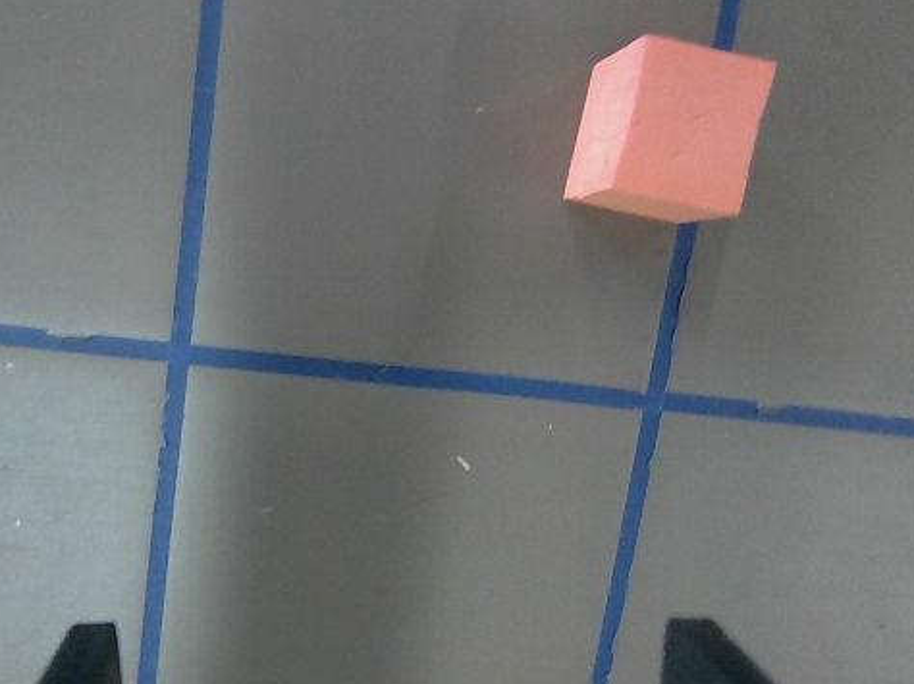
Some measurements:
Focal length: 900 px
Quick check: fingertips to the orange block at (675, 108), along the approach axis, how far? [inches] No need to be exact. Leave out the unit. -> 10
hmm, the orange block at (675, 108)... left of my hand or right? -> right
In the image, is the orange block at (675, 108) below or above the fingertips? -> above
